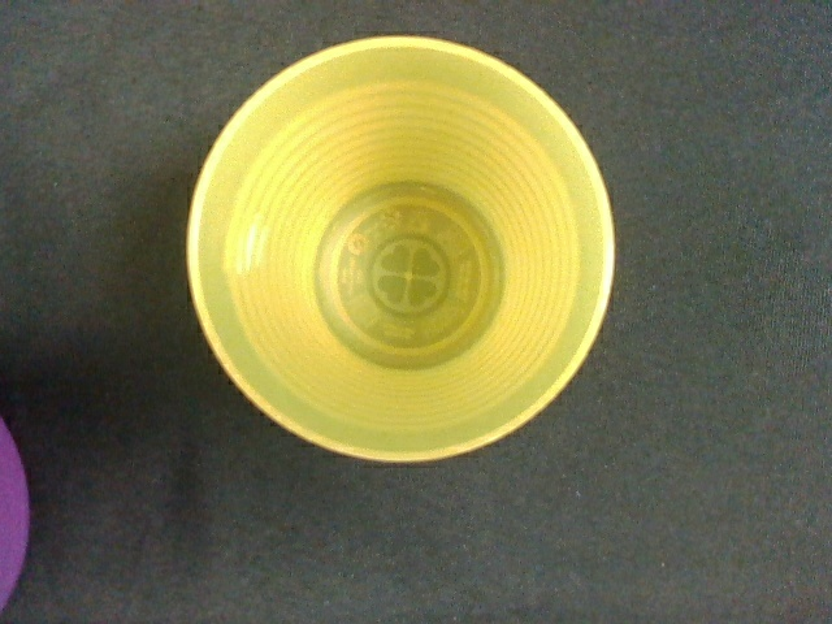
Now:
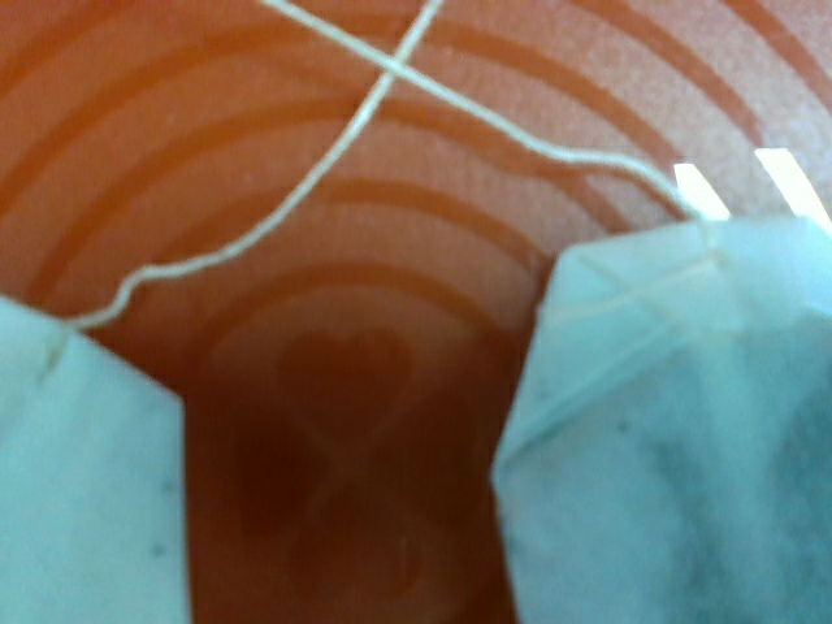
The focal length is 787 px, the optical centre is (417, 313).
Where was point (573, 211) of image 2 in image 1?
out of view
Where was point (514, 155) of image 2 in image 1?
out of view
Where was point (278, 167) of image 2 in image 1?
out of view
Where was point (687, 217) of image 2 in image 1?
out of view
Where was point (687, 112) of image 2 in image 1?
out of view
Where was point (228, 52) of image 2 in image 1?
out of view
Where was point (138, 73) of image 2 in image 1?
out of view
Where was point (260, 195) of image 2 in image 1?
out of view
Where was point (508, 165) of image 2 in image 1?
out of view
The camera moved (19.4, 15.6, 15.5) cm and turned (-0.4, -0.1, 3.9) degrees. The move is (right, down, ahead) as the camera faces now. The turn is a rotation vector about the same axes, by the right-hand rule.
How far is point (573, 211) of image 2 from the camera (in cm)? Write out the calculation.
Same point in image 1: out of view, so can't triangulate
Depth by eye ≈ 6.7 cm
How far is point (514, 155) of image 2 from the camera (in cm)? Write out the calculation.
Same point in image 1: out of view, so can't triangulate
Depth by eye ≈ 6.7 cm
